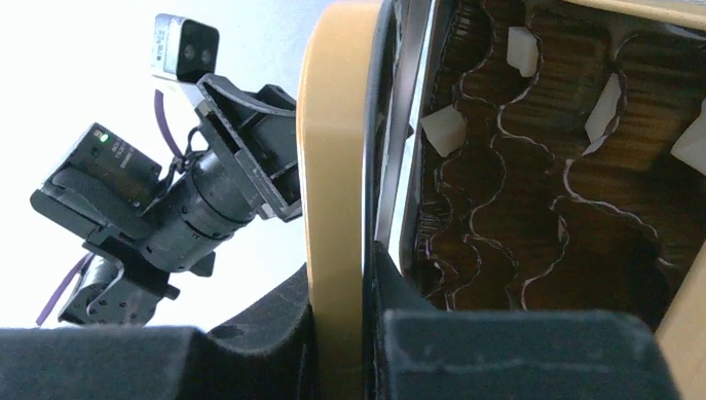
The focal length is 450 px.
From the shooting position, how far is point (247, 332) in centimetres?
7.7

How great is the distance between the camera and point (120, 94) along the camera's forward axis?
69.2cm

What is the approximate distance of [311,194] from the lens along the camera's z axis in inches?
3.24

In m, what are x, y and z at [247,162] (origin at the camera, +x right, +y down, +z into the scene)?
(-0.064, -0.023, 0.275)

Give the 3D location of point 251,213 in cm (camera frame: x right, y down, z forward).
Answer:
(-7.1, 0.9, 31.8)

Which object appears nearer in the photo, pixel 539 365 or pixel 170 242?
pixel 539 365

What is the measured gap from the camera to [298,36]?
2.298 ft

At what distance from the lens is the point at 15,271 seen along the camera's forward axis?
0.76 meters

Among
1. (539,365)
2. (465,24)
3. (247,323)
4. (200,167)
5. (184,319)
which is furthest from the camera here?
(184,319)

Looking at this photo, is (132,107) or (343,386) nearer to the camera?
(343,386)

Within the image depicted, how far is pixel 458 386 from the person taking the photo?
32mm

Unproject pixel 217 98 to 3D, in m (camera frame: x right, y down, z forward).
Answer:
(-0.083, -0.063, 0.278)

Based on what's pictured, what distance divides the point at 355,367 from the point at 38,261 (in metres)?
0.84

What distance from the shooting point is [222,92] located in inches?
10.81

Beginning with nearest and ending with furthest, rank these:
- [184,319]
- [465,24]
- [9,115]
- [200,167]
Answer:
[465,24] < [200,167] < [9,115] < [184,319]

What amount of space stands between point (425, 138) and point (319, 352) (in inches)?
5.36

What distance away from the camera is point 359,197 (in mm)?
81

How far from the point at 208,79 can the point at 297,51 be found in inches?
18.14

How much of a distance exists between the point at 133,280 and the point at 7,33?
1.770ft

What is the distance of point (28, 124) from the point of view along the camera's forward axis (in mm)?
687

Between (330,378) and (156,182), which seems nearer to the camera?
(330,378)

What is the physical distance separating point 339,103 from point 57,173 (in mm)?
285

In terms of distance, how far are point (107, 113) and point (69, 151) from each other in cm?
45.8
